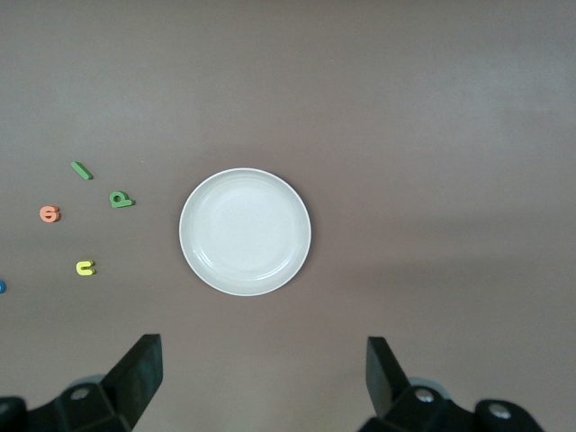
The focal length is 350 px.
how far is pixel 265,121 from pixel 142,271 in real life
about 0.309 m

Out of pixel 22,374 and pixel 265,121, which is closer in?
pixel 265,121

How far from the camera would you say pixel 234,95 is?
about 0.510 m

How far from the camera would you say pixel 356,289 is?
about 0.565 m

